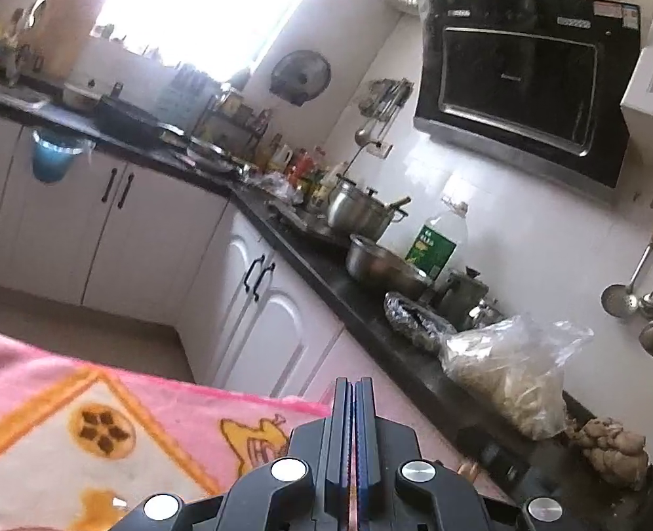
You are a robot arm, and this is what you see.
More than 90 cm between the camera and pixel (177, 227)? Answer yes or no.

Yes

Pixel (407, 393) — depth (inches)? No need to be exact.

Close to 26 in.

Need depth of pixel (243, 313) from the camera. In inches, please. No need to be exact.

Pixel (243, 313) sits about 47 in away.

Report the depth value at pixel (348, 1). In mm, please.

Estimated at 1819 mm.

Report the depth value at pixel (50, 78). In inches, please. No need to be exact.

Close to 51 in.

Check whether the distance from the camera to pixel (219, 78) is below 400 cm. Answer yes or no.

Yes

